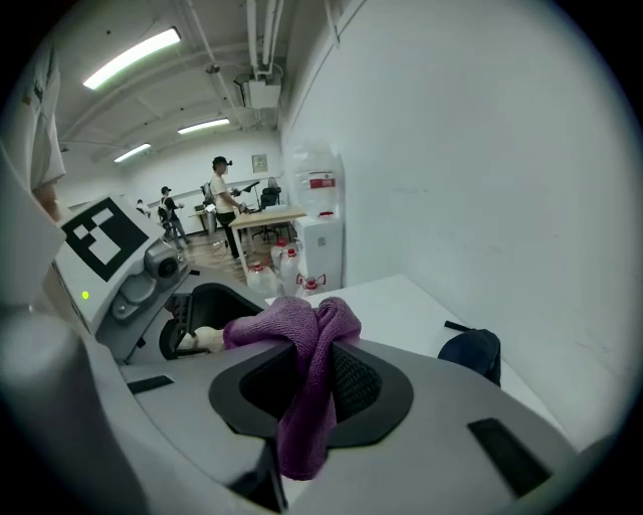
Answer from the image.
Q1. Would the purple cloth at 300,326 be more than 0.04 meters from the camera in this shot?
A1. Yes.

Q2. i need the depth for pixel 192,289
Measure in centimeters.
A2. 11.7 centimeters, roughly.

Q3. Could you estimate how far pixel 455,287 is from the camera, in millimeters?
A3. It's roughly 348 millimeters from the lens.

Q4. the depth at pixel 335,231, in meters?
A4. The depth is 1.029 meters.

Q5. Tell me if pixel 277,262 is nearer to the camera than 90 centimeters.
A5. No.

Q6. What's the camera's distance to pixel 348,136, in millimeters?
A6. Somewhere near 735 millimeters.

